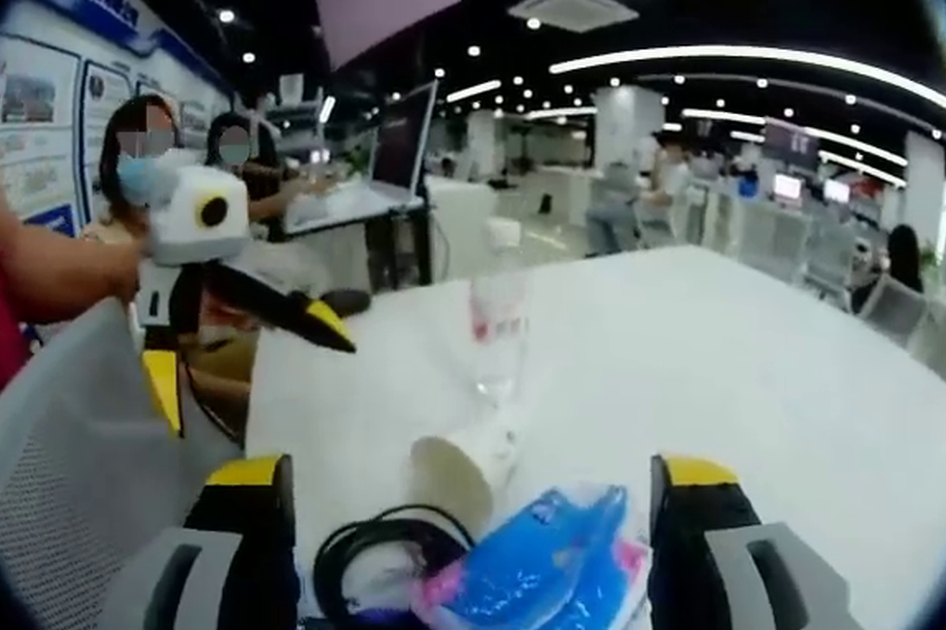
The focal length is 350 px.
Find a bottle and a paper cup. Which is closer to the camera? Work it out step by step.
Bottle: pixel (496, 292), depth: about 31.6 cm
Paper cup: pixel (463, 469), depth: about 21.0 cm
Comparison: 21.0 < 31.6
Answer: paper cup
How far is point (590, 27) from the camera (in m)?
2.57
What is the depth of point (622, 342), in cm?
44.9
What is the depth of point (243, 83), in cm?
331.0
